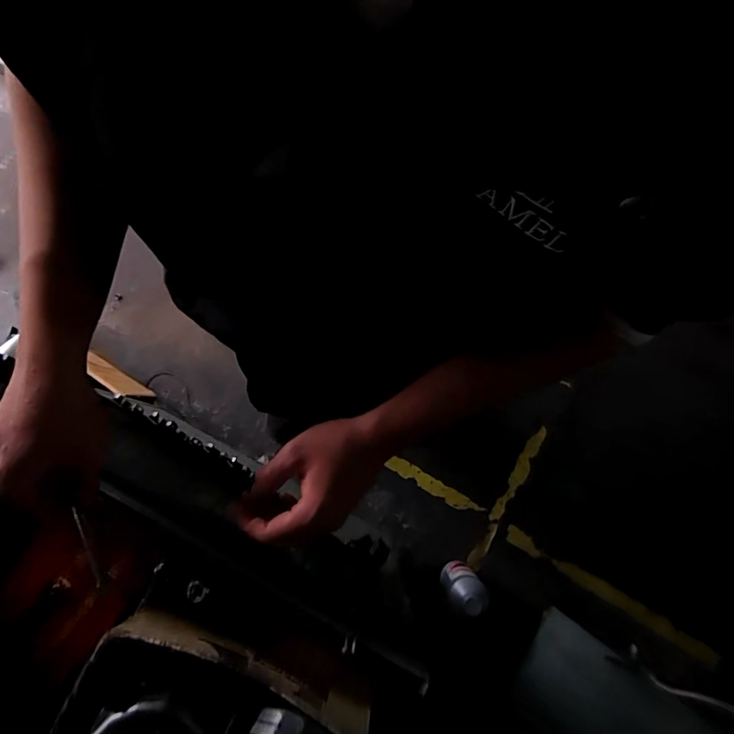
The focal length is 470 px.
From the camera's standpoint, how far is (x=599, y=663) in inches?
31.99

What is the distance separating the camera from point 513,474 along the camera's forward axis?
53.58 inches

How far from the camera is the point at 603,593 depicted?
132.6 centimetres

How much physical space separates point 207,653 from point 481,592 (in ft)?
2.933

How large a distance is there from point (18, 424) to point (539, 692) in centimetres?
95.8

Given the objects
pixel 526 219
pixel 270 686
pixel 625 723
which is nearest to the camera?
pixel 526 219

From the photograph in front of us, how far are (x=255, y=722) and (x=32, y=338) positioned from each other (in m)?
0.300

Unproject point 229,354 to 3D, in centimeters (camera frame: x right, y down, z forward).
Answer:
(-42.9, -3.9, 145.5)

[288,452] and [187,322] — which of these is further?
[187,322]

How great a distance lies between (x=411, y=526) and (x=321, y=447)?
3.454 feet

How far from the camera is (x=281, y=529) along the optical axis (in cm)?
36.1

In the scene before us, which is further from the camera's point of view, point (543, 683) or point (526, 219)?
point (543, 683)

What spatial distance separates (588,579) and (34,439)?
1.486 m

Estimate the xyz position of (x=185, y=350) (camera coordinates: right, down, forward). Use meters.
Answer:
(-0.547, -0.050, 1.413)

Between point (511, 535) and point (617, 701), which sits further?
point (511, 535)

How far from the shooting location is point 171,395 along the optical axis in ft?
4.699

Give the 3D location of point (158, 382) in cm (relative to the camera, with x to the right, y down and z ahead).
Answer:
(-64.4, 4.6, 144.4)

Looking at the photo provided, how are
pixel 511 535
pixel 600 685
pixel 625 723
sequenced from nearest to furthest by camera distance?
pixel 625 723 → pixel 600 685 → pixel 511 535

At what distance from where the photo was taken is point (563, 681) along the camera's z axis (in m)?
0.843

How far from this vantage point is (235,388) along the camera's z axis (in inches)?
56.48

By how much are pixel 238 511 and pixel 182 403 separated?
1138 mm

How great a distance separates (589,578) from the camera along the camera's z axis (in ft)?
4.542

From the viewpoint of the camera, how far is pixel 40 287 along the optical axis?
0.328m
